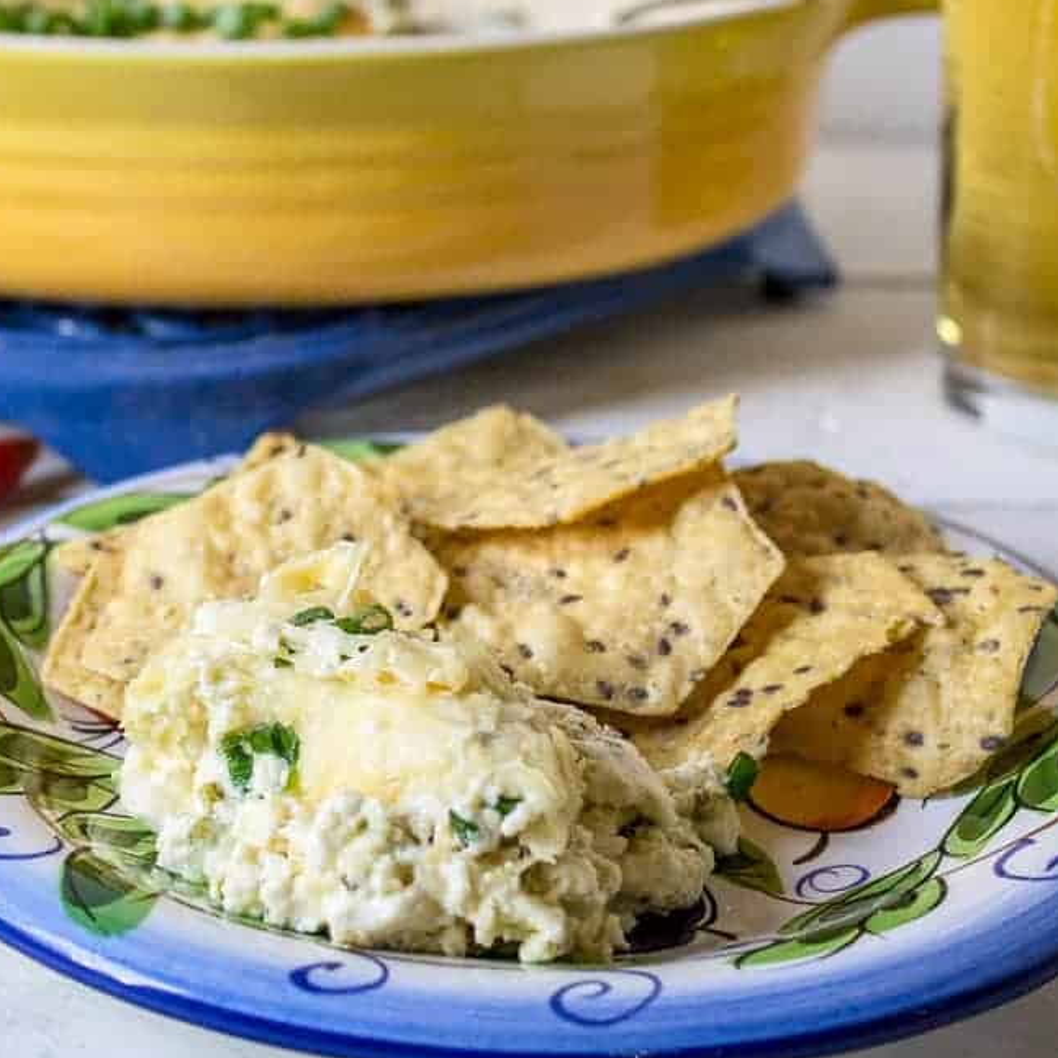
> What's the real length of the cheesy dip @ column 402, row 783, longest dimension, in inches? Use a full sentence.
The physical length of the cheesy dip @ column 402, row 783 comes to roughly 3.4 in.
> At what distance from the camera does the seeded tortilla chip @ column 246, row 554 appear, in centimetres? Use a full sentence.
The seeded tortilla chip @ column 246, row 554 lies at roughly 62.9 cm from the camera.
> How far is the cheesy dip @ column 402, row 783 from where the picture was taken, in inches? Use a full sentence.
Seen from the camera, the cheesy dip @ column 402, row 783 lies at a depth of 20.7 in.
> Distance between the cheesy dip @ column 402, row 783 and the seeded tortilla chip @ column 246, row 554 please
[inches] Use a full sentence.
As the crow flies, the cheesy dip @ column 402, row 783 to the seeded tortilla chip @ column 246, row 554 is 4.3 in.
